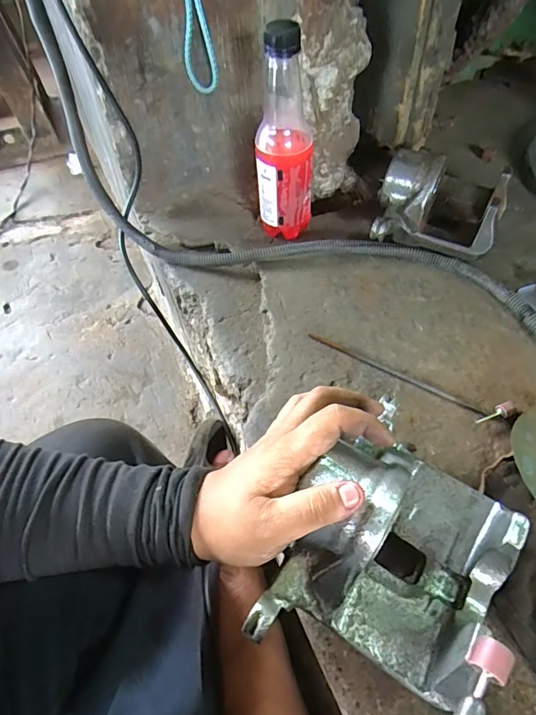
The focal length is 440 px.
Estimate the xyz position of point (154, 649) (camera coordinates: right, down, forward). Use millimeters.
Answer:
(-78, 201, 304)

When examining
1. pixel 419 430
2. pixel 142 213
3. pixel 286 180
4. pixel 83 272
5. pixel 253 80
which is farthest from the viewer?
pixel 83 272

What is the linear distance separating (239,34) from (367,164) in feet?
0.972

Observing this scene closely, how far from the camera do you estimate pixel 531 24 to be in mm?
613

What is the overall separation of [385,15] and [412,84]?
79mm

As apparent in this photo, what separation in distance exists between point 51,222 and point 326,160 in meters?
0.654

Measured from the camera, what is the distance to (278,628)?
42.7 cm

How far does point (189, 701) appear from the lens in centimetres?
31.4

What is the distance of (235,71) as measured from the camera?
472mm

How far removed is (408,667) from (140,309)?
649 mm

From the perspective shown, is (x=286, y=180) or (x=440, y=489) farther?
(x=286, y=180)

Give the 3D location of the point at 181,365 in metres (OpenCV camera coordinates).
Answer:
(-0.134, 0.012, 0.682)

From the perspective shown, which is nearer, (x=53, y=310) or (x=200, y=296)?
(x=200, y=296)

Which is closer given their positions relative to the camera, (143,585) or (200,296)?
(143,585)

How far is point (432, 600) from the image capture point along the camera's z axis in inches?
10.74

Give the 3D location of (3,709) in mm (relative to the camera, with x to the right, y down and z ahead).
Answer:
(-174, 231, 290)

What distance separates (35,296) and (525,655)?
2.739 ft

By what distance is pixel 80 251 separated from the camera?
862mm

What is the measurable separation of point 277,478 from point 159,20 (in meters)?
0.440

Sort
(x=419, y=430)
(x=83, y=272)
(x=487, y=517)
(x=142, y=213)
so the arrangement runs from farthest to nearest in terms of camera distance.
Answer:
(x=83, y=272)
(x=142, y=213)
(x=419, y=430)
(x=487, y=517)

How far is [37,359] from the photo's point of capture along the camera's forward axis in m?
0.704

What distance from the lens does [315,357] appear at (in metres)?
0.402

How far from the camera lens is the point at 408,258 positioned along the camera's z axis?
0.474 metres
